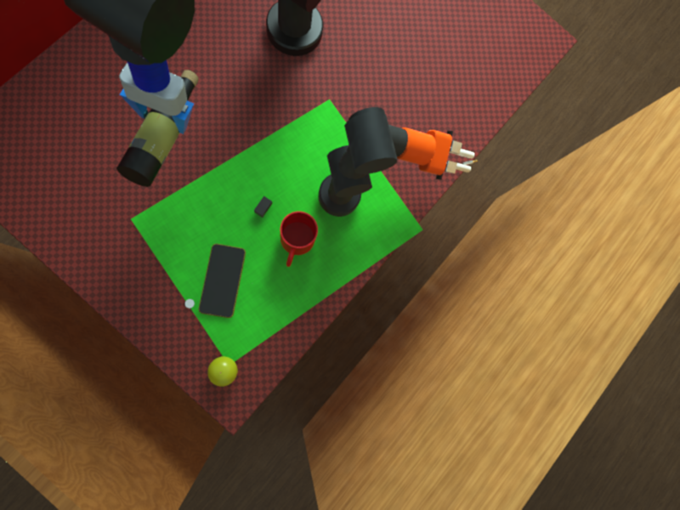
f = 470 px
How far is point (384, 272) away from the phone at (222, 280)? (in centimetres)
112 cm
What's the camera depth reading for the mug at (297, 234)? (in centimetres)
107 cm
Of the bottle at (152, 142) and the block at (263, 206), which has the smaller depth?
The bottle
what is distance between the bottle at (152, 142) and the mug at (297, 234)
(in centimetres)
38 cm
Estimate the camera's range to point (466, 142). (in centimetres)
116 cm
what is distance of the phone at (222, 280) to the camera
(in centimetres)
103 cm
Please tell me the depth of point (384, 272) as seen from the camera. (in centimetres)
205 cm
